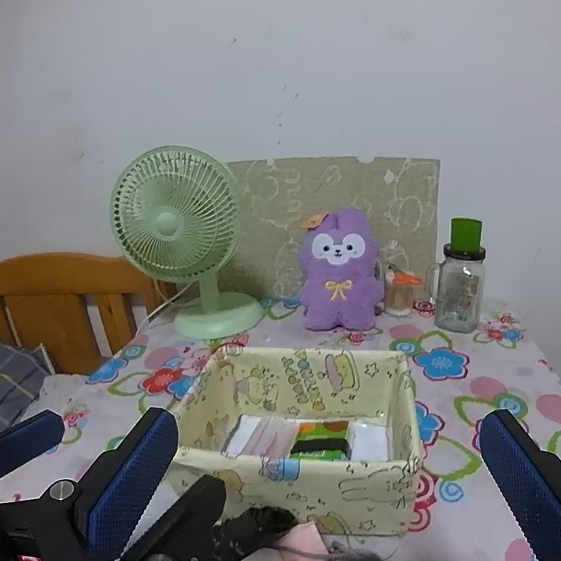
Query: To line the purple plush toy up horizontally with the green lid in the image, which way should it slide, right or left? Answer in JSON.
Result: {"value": "right"}
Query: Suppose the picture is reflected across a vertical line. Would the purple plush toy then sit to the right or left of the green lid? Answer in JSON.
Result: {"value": "right"}
